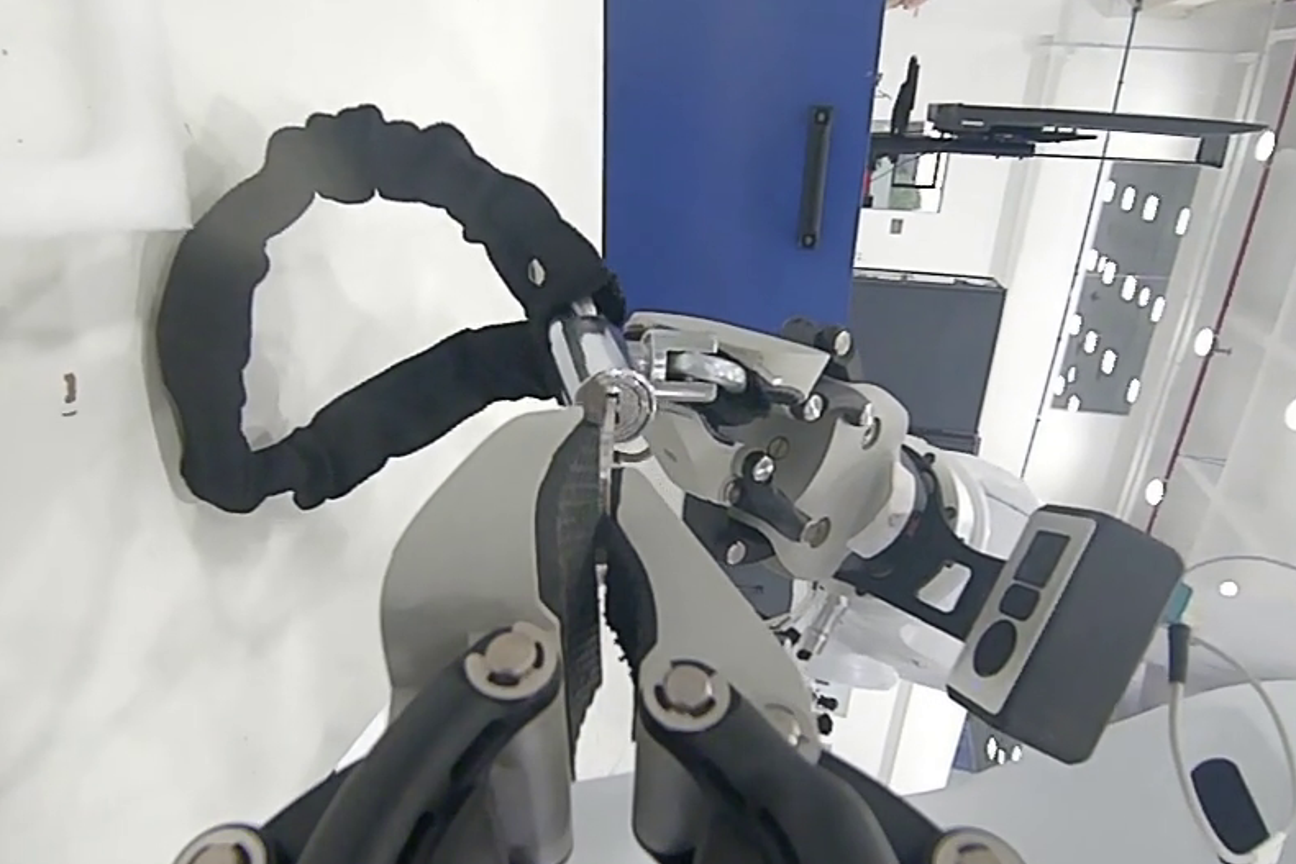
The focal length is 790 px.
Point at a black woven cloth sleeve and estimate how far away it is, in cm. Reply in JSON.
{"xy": [374, 154], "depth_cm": 23.2}
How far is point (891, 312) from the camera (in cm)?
375.7
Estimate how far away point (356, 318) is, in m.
0.340
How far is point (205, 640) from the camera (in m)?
0.276
